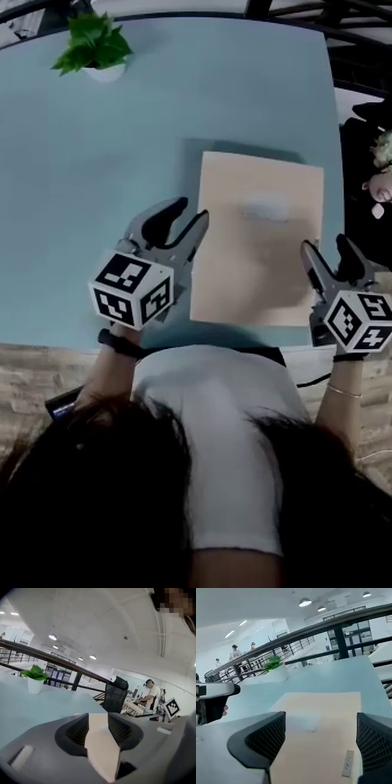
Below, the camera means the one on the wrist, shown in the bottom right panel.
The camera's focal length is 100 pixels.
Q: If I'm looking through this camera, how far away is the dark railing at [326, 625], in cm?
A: 56.8 centimeters
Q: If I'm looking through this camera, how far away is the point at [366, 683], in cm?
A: 29.0 centimeters
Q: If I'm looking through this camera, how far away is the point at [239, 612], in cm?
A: 231.0 centimeters
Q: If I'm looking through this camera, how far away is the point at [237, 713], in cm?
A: 51.3 centimeters
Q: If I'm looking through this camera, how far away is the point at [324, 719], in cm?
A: 19.9 centimeters
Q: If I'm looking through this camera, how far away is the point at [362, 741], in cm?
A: 7.2 centimeters
